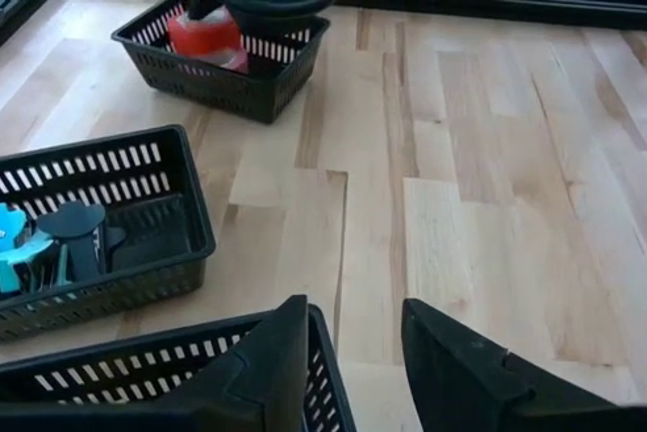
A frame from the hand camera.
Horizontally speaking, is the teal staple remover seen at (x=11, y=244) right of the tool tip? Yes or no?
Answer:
No
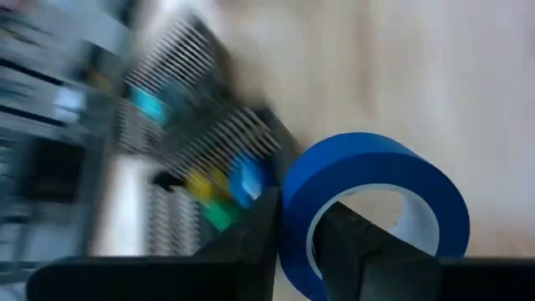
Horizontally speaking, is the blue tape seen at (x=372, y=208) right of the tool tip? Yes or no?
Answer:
Yes
